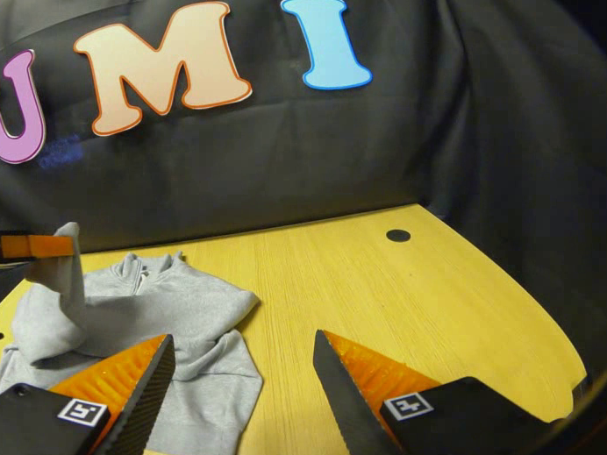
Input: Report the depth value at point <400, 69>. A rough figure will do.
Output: 597 mm
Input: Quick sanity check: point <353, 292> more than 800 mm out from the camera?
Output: Nope
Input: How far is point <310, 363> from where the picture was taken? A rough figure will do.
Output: 333 mm
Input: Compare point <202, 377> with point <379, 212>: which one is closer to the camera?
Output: Point <202, 377>
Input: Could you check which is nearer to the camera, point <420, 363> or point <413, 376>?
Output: Point <413, 376>
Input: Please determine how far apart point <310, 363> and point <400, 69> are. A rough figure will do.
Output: 754 mm
